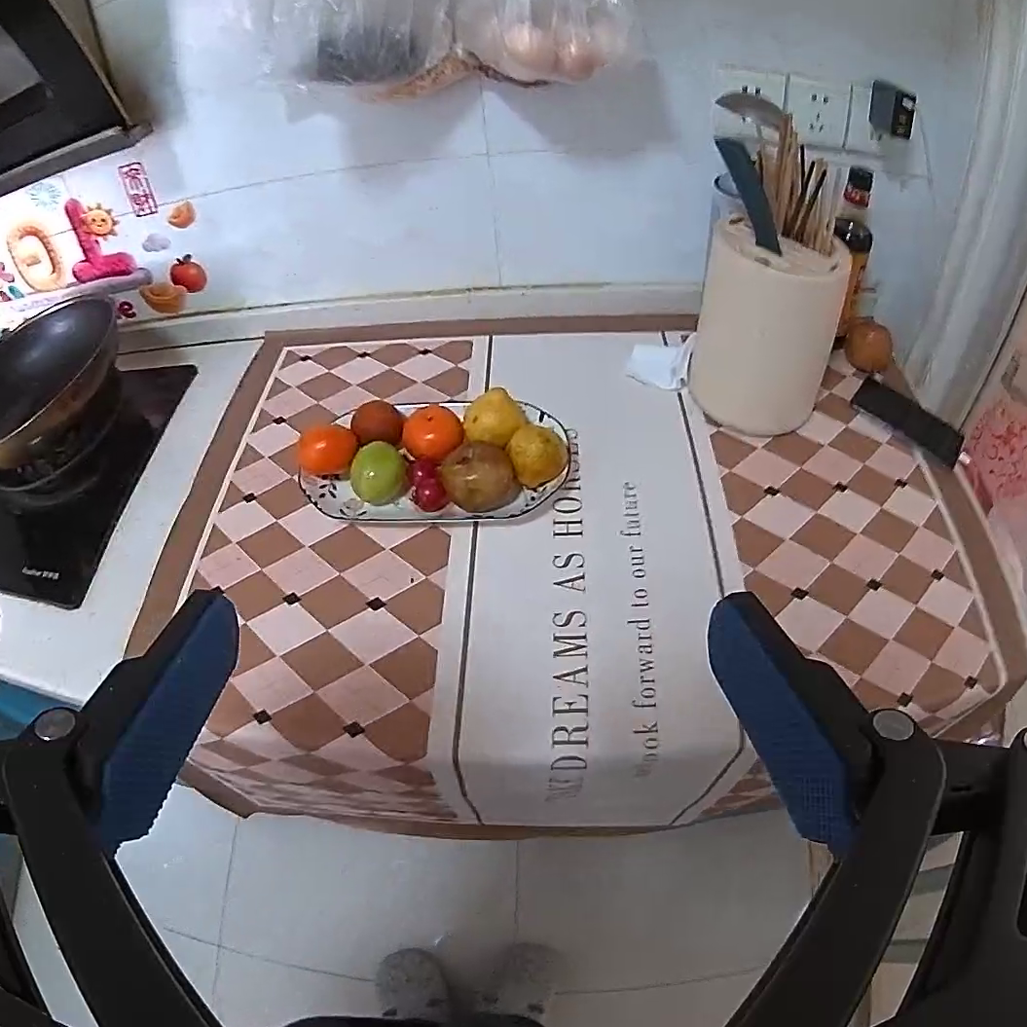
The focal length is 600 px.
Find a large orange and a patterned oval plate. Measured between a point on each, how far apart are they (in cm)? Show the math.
Large orange: pixel (434, 431), depth ≈ 59.0 cm
Patterned oval plate: pixel (331, 494), depth ≈ 59.7 cm
Gap across the image ≈ 12.3 cm
Depth gap = 59.7 − 59.0 = 0.7 cm
Distance = √(gap across the image² + depth gap²) = √(12.3² + 0.7²) = 12.3 cm
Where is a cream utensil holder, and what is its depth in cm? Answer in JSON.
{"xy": [769, 309], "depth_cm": 50.2}
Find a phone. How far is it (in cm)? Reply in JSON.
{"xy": [889, 405], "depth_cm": 59.8}
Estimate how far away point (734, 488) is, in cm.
56.1
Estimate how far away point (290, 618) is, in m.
0.510
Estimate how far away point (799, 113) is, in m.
0.552
